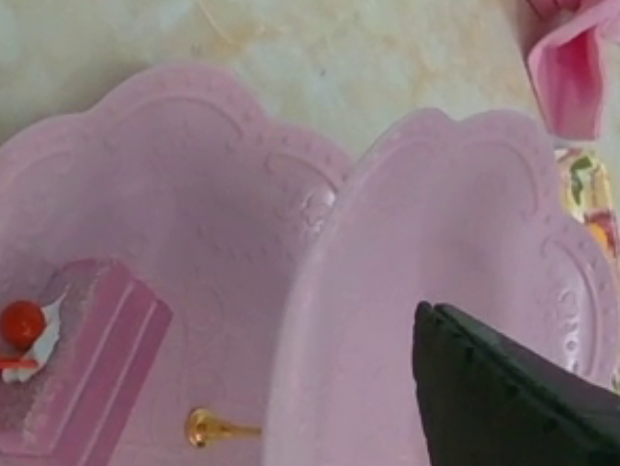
- Tell me the distance from the viewpoint to point column 566, row 352. Give it in cm. Format: JSON
- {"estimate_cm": 30.8}
- how much further back is point column 578, row 87 compared to point column 392, row 37
Give it in cm. Format: JSON
- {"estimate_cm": 13.5}
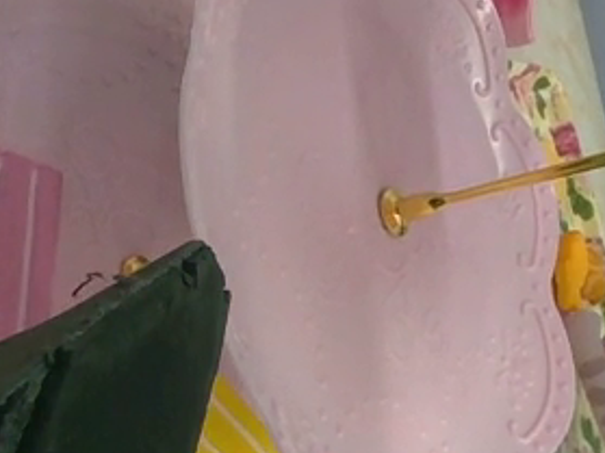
- Tell me the distance from the viewpoint to point column 148, row 412. Give it in cm. Format: JSON
- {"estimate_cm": 12.5}
- how much further back is point column 133, row 33 compared to point column 224, row 193
Give it in cm. Format: JSON
- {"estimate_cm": 15.0}
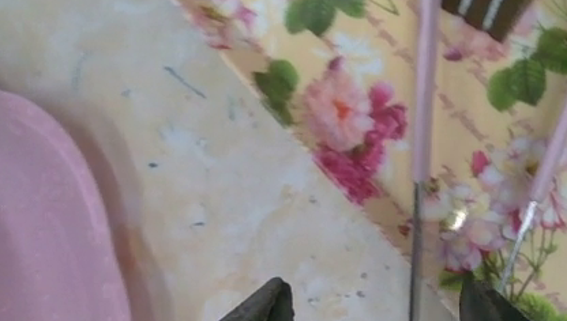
- Tell me the distance from the viewpoint to point column 154, row 25. Give it in cm. Format: JSON
- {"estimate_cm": 28.1}
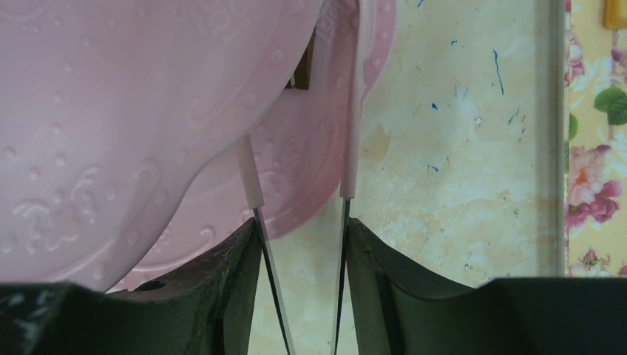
- Tell me the distance from the viewpoint to point column 476, row 259. Give it in cm. Format: JSON
- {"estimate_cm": 18.3}
